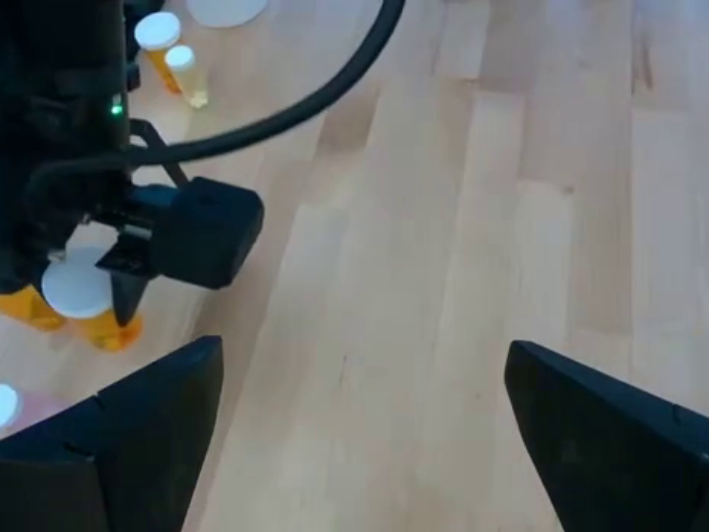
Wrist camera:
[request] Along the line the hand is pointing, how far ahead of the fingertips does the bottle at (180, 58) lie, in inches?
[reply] around 16 in
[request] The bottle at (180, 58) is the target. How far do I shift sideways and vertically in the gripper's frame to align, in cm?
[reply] left by 14 cm; up by 9 cm
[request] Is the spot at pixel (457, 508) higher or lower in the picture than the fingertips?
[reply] lower
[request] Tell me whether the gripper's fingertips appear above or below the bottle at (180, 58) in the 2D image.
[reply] below
